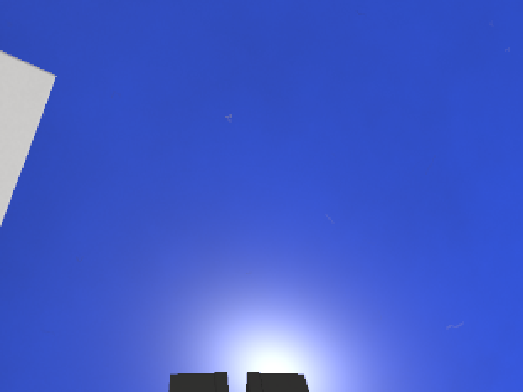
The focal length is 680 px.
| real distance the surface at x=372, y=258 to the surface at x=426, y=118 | 62 millimeters. |
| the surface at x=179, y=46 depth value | 231 millimeters. |
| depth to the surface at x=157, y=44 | 227 millimeters. |
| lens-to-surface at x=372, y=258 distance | 277 millimeters. |
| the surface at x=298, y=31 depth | 256 millimeters. |
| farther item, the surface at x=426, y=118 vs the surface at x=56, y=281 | The surface at x=426, y=118. |
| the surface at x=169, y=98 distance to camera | 230 millimeters. |
